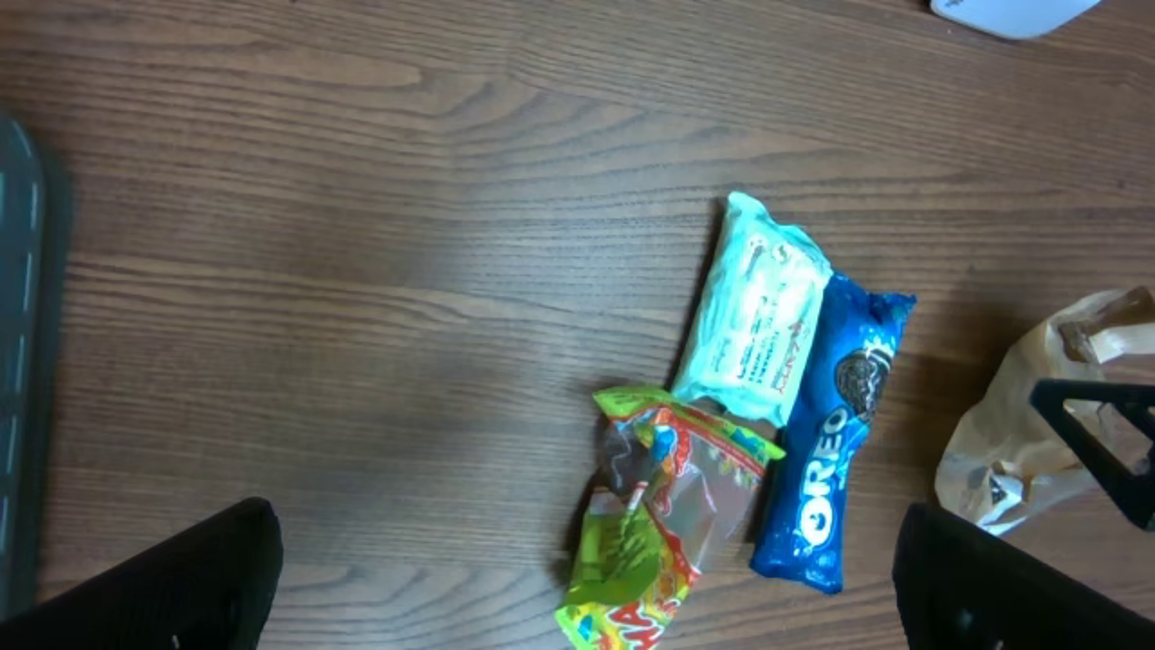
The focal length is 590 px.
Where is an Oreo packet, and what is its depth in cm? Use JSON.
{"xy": [863, 316], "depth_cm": 34.3}
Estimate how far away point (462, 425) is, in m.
0.341
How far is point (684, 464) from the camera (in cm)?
30.3
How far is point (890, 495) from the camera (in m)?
0.400
